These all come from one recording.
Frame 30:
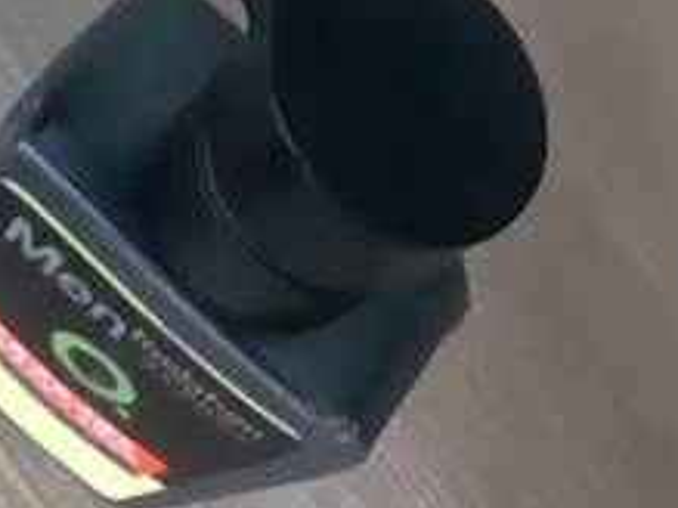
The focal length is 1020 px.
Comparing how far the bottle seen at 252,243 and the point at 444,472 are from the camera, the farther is the point at 444,472.
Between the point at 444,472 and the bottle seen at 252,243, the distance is 15.4 centimetres.
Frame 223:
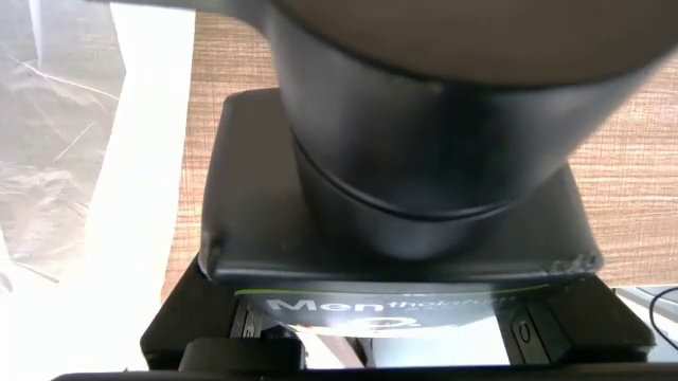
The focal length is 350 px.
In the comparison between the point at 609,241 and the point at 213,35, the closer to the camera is the point at 213,35.
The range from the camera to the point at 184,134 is 19.5 centimetres.
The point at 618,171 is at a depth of 24.3 centimetres.
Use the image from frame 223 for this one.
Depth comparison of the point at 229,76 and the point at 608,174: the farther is the point at 608,174.
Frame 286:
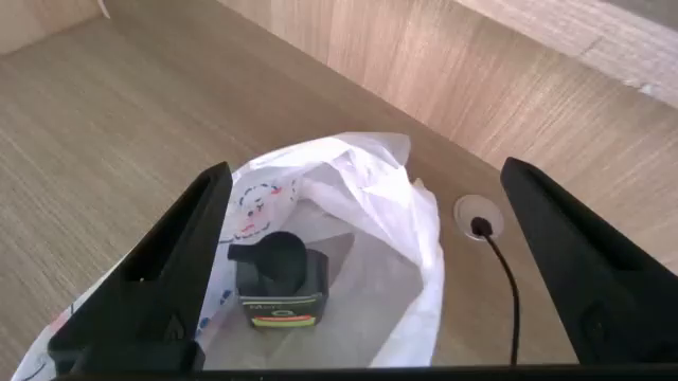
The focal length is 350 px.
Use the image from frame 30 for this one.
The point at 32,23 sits 22.2 centimetres from the camera.
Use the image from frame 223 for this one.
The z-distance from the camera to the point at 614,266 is 25.2 centimetres.
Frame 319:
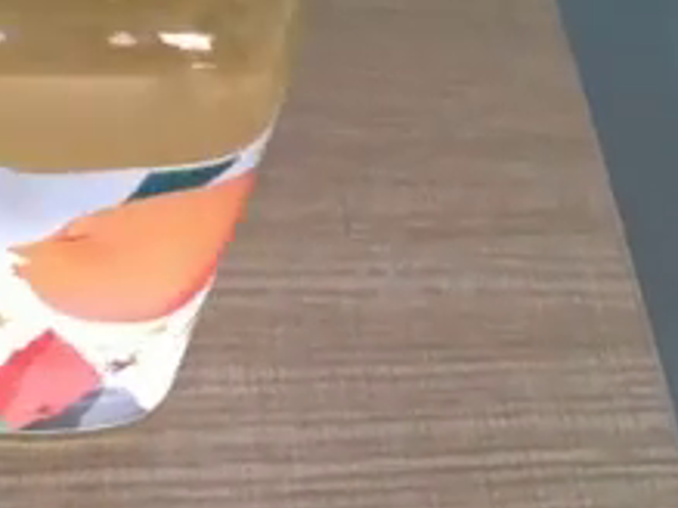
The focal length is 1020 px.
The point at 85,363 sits 18.5 centimetres from the camera.
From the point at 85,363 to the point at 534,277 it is 14.9 centimetres.
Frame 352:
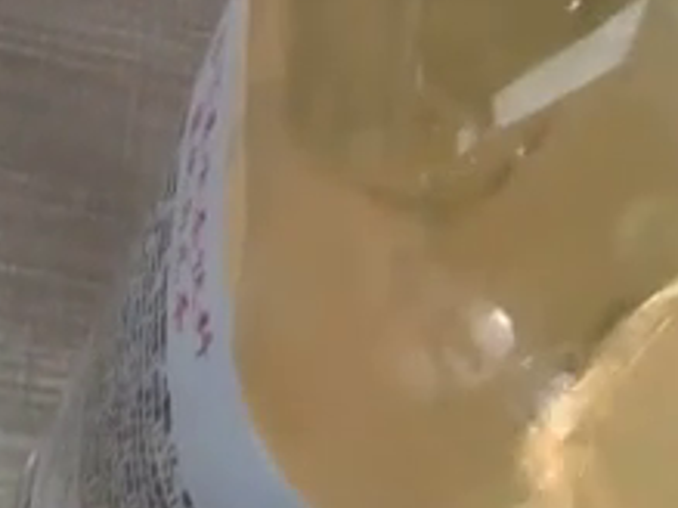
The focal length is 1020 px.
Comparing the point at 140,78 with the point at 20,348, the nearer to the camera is the point at 20,348.
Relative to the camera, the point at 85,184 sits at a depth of 20.3 centimetres.
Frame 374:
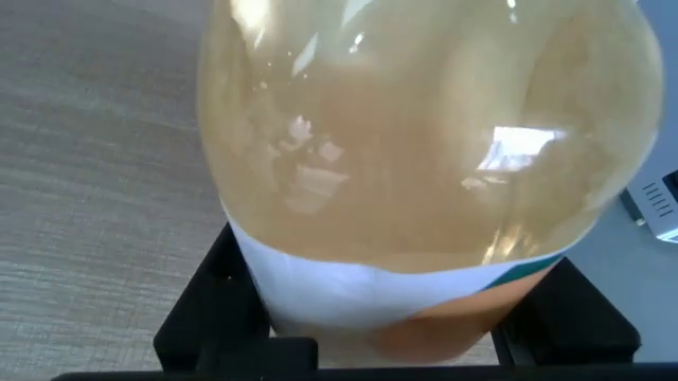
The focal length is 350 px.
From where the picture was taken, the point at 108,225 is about 17.2 centimetres away.
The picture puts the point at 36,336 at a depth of 14.0 centimetres.
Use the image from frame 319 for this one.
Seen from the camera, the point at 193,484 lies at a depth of 23.6 centimetres.
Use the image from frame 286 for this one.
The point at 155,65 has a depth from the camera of 42.4 centimetres.
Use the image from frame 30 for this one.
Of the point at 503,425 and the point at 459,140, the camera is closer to the point at 459,140.
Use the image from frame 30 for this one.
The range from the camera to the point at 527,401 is 26.8 centimetres.
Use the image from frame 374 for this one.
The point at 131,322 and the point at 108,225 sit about 5.1 centimetres from each other.
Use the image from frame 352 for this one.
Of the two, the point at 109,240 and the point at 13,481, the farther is the point at 109,240.
